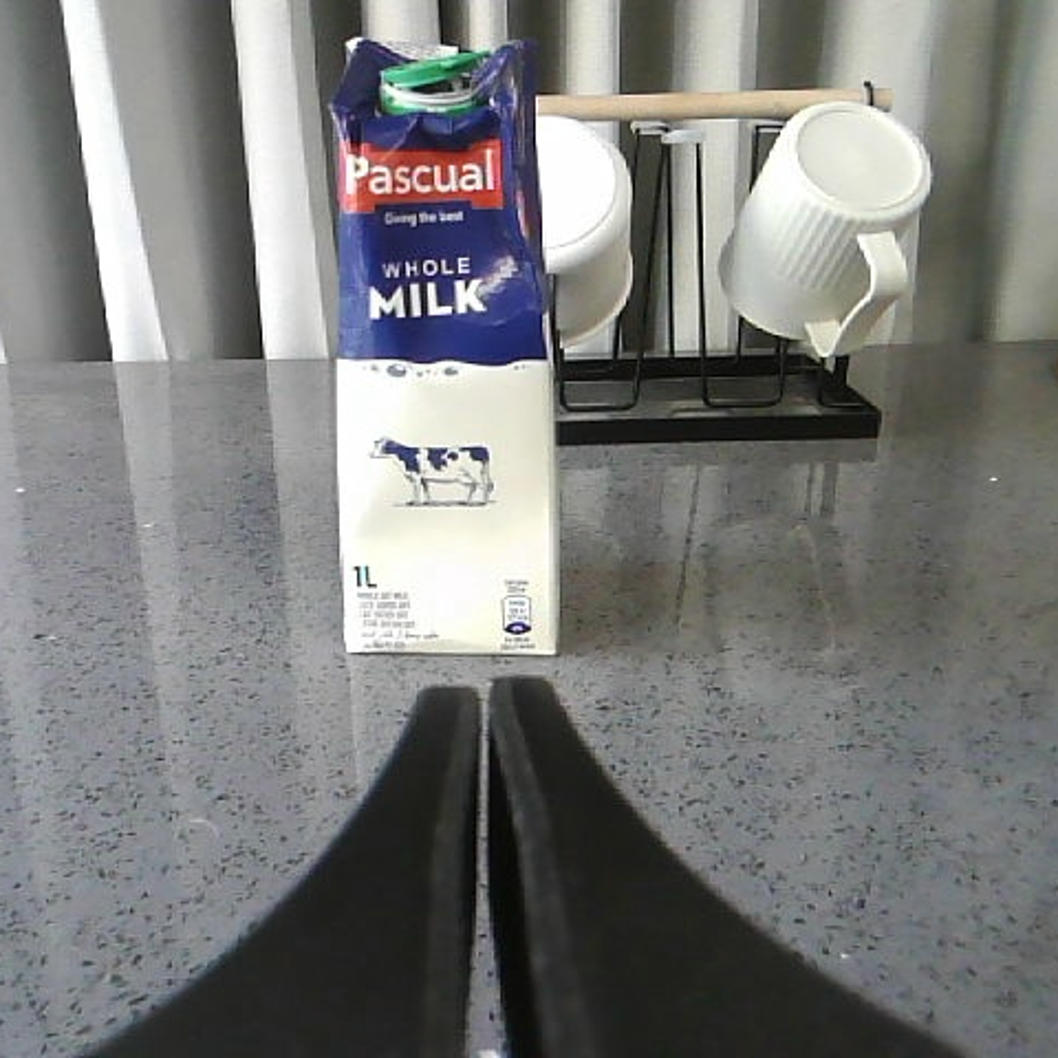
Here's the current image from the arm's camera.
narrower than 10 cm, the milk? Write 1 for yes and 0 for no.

1

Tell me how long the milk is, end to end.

18.2 cm

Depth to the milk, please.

33.1 cm

